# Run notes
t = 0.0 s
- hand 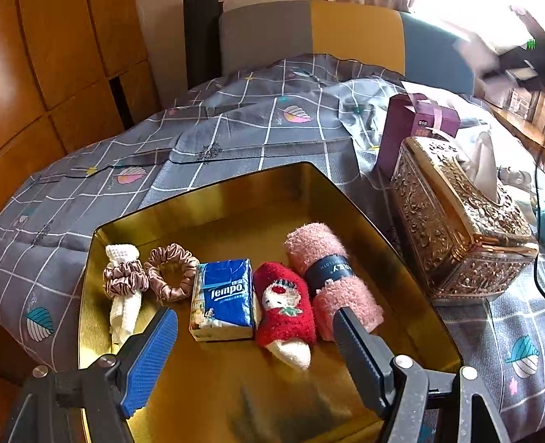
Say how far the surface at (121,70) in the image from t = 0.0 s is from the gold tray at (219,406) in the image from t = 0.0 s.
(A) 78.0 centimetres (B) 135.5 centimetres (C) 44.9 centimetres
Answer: B
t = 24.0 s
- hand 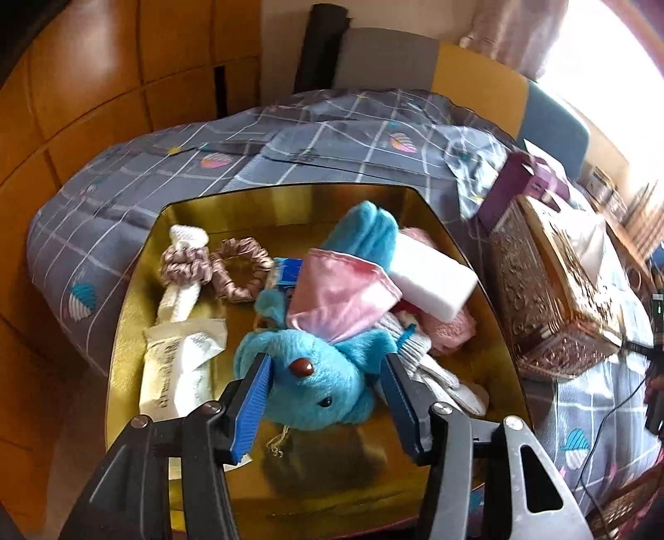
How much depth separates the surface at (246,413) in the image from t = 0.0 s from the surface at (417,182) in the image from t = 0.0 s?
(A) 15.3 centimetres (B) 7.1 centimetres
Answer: B
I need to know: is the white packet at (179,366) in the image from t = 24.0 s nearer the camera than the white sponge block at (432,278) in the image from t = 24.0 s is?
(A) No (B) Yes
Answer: B
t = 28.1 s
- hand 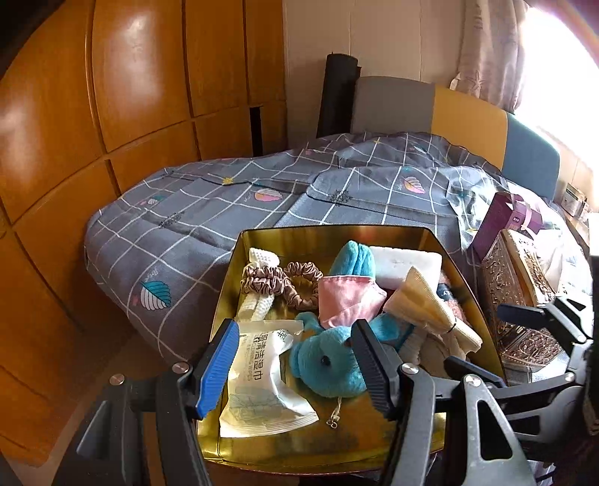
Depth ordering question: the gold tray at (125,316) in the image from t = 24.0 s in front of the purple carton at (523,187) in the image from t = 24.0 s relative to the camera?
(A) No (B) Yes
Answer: B
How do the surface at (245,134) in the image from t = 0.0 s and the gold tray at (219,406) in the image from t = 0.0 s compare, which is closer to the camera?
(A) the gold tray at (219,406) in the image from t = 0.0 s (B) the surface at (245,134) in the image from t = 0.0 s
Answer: A
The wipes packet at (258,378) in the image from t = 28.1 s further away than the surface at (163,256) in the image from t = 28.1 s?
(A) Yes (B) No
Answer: B
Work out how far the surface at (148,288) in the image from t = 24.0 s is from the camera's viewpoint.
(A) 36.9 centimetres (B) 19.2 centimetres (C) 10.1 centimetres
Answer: B
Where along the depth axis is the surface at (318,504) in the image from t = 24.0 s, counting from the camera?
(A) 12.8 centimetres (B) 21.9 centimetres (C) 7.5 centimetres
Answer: A
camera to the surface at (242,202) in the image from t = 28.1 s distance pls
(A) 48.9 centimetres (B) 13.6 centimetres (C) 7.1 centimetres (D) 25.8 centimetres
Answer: A
